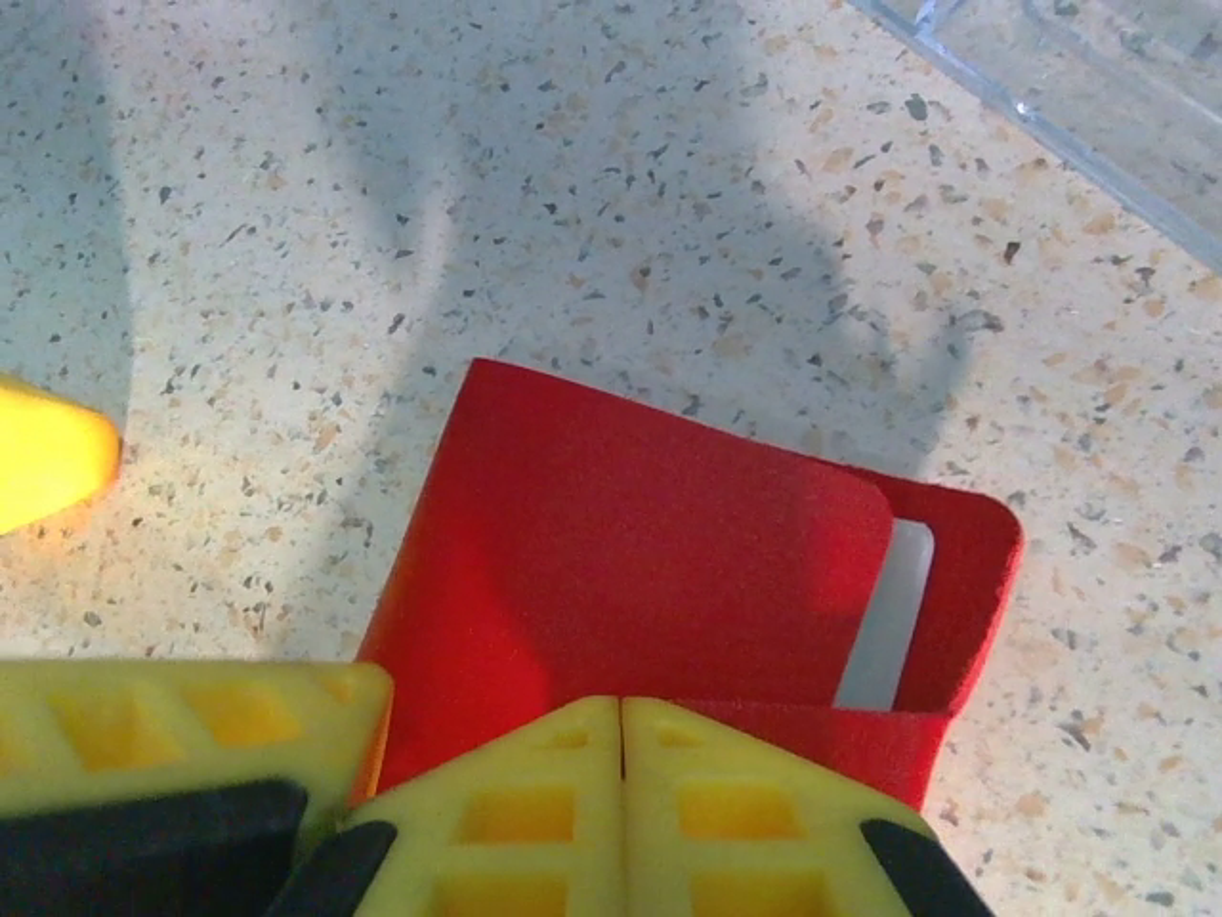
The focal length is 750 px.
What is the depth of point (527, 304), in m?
0.132
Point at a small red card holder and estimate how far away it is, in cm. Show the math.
Location: (604, 545)
Opposite edges: (396, 562), (952, 717)
Apparent size = √((952 − 396)² + (717 − 562)²) = 577 px
True size ≈ 8.4 cm
Distance = focal length × true size / apparent size = 750 × 8.4 / 577 = 10.9 cm
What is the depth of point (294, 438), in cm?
14.0
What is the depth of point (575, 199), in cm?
13.5
